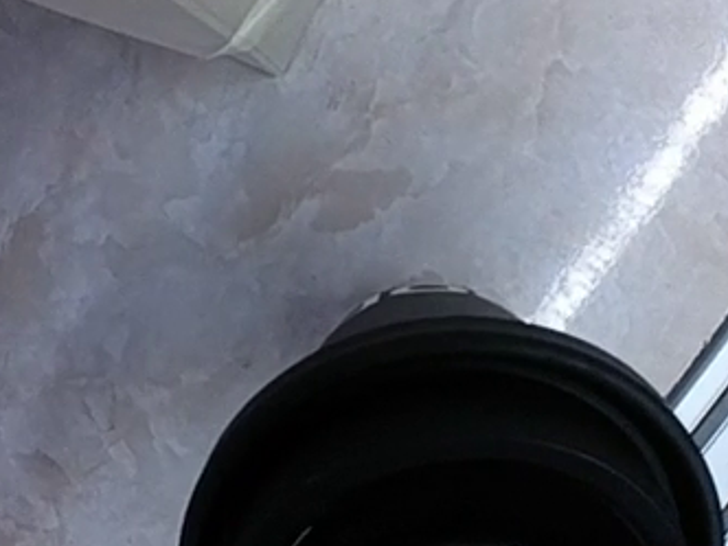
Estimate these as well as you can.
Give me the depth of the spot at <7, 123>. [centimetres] 21.2 cm
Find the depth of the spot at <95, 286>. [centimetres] 22.0 cm
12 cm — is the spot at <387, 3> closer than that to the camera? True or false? false
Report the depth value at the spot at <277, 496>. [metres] 0.102 m
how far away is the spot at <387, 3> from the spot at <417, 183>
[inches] 2.0 in
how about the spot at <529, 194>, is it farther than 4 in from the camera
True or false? true
